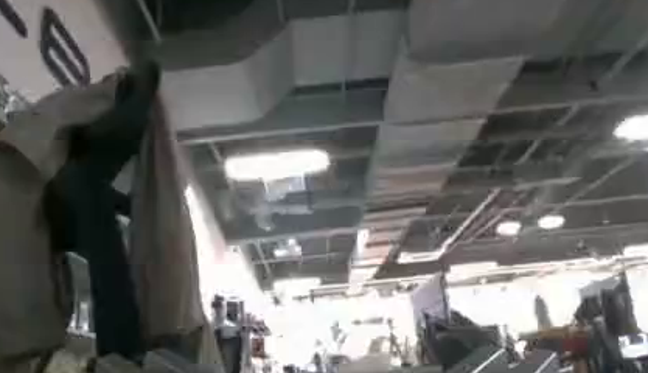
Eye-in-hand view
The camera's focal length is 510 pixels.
If I'm looking through this camera, how far away is the hanging cloth seen at (16, 243)? Roughly is fine.
Answer:
34 cm.
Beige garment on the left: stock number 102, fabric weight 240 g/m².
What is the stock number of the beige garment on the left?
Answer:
Its stock number is 102.
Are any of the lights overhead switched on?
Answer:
Yes, several bright lights are glowing overhead.
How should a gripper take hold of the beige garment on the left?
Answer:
Pinch a loose fold of the fabric gently and lift it slowly so it doesn't snag or stretch.
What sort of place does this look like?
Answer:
It looks like the inside of a large store or similar indoor space with an exposed, industrial-style ceiling.
